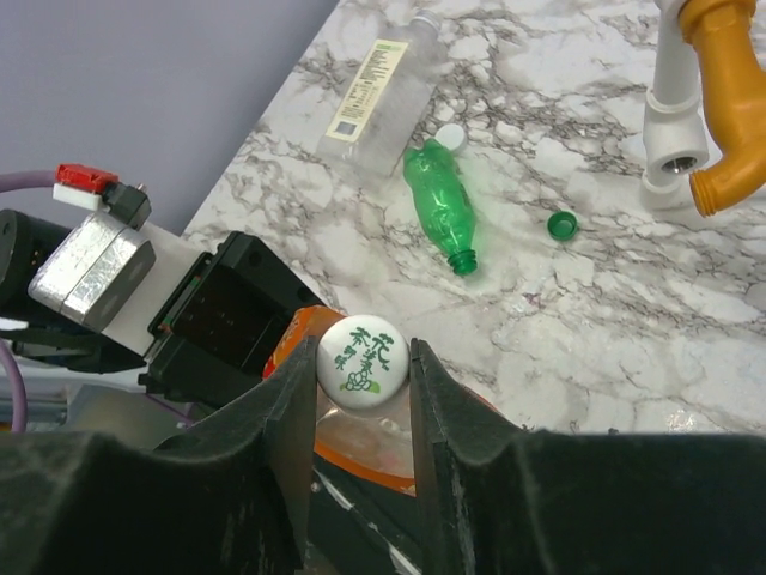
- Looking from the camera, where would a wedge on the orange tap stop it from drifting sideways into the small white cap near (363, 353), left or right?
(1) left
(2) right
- (1) left
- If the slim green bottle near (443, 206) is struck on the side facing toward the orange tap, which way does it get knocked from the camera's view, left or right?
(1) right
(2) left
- (2) left
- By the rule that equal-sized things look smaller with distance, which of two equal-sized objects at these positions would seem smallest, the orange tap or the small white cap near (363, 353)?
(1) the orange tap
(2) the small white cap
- (1) the orange tap
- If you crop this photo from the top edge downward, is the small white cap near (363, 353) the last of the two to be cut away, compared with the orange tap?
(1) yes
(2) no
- (1) yes
